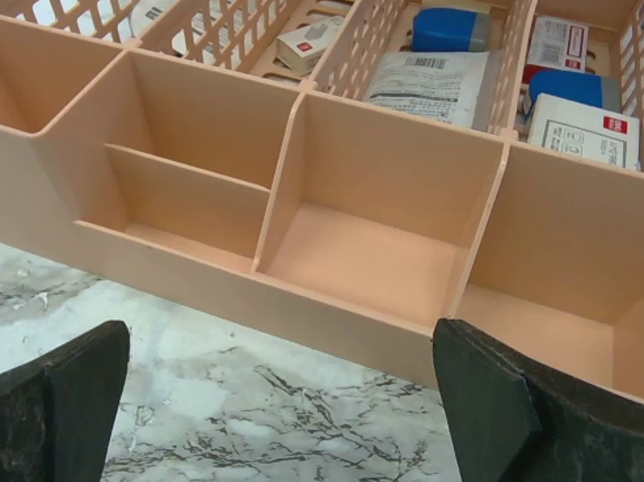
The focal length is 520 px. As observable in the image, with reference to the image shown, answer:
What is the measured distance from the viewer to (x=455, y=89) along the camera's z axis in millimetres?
327

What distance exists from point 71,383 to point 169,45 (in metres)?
0.19

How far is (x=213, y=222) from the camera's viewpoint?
0.772 feet

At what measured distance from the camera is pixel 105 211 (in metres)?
0.23

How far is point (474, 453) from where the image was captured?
115 mm

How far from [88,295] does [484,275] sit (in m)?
0.19

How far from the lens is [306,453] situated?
203mm

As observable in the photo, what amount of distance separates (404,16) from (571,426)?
1.279ft

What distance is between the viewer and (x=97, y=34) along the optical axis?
31.4 centimetres

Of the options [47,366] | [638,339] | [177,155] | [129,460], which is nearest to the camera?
[47,366]

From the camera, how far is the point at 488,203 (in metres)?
0.19

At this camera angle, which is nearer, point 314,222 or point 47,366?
point 47,366

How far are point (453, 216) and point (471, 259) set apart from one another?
39 mm

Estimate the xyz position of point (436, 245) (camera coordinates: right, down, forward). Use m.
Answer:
(0.053, 0.002, 0.242)

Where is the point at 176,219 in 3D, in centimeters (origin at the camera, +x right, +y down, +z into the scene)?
(-6.9, -1.0, 24.3)

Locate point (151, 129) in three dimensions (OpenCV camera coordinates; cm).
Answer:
(-8.2, -5.4, 24.9)

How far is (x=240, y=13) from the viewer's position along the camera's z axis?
322 millimetres

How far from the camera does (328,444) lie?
20.6cm

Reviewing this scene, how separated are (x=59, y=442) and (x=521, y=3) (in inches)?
13.83

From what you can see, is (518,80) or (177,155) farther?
(177,155)

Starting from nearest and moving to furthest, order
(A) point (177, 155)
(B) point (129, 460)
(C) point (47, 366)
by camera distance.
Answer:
(C) point (47, 366)
(B) point (129, 460)
(A) point (177, 155)

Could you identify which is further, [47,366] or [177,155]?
[177,155]

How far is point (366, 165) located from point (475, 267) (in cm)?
7.4
